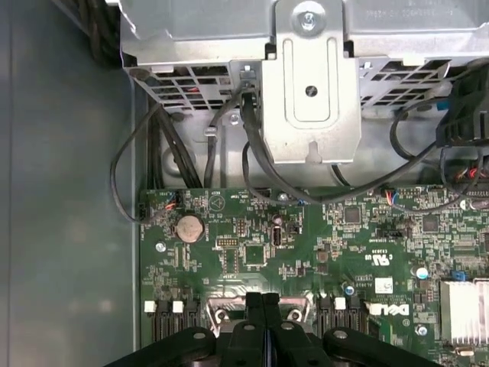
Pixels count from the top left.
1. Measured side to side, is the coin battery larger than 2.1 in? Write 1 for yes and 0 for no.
0
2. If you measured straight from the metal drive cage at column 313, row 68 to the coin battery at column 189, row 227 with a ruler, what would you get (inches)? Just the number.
5.5
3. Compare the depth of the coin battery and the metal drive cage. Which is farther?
coin battery
